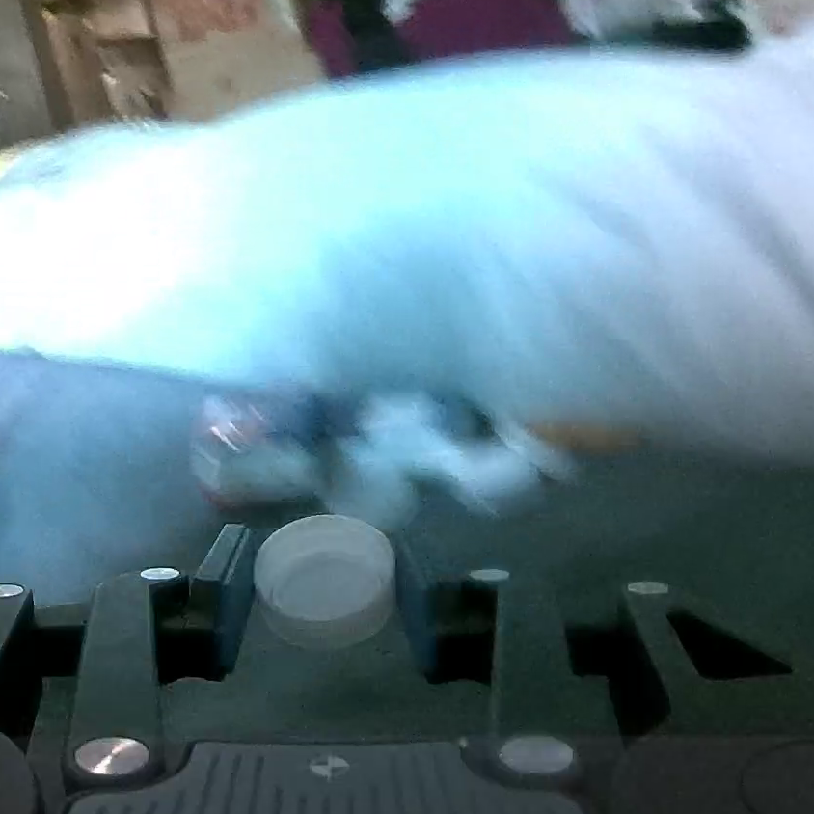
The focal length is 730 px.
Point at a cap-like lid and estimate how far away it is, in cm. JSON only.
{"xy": [324, 578], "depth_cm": 12.9}
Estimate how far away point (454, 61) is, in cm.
149.7
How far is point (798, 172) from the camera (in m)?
0.298
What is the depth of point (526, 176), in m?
0.381
